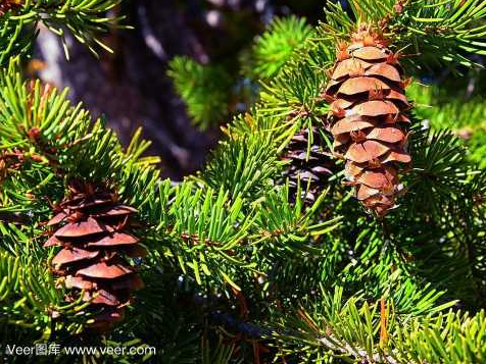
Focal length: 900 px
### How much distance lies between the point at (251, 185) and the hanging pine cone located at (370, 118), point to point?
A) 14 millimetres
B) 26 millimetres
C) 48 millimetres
C

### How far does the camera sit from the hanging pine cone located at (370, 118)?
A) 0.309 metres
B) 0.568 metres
A

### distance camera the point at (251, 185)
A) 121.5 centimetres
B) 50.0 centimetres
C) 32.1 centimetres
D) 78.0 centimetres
C

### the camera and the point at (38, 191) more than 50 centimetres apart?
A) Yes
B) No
B

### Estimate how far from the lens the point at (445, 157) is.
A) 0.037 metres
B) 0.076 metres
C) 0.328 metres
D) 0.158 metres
C

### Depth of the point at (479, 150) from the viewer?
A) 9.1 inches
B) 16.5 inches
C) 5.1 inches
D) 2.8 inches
B

